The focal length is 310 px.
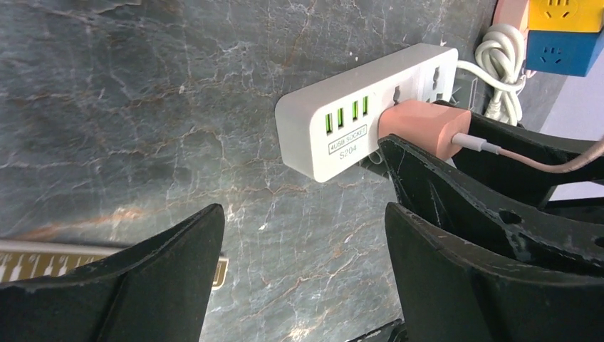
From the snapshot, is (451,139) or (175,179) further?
(451,139)

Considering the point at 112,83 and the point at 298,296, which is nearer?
the point at 112,83

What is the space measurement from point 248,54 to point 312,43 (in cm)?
4.3

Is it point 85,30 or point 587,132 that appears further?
point 587,132

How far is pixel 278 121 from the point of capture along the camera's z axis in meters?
0.181

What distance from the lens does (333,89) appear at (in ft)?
0.588

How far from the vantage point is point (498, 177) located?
20.6 cm

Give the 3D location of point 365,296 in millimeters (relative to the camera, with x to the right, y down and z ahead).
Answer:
(70, 150, 372)

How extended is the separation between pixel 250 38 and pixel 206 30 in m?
0.023

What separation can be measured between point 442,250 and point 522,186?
0.148 meters

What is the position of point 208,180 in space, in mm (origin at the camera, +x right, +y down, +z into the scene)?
(-54, 5, 169)

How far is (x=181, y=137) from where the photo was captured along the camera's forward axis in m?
0.150

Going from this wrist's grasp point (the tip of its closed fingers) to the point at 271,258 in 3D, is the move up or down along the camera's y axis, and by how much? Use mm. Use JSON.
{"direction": "down", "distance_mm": 46}

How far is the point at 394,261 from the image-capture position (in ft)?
0.434

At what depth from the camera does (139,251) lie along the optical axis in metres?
0.090

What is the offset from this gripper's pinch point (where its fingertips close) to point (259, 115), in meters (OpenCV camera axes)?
(-0.025, -0.051, 0.027)

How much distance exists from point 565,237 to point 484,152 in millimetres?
90

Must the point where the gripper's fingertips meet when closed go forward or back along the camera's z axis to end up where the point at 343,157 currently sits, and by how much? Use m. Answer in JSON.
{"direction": "forward", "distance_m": 0.041}

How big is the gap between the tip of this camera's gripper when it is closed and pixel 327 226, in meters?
0.119

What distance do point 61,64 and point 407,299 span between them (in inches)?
6.07

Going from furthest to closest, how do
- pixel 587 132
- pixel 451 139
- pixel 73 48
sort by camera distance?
pixel 587 132 → pixel 451 139 → pixel 73 48

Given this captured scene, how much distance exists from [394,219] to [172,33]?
4.86 inches

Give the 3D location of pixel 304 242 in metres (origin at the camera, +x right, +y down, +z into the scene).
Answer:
(-0.002, 0.057, 0.249)

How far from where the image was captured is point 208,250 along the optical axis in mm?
125

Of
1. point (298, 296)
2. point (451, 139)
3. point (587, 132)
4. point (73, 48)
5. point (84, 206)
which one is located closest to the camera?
point (73, 48)

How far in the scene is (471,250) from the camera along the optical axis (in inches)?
3.52

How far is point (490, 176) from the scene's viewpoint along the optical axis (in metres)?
0.209
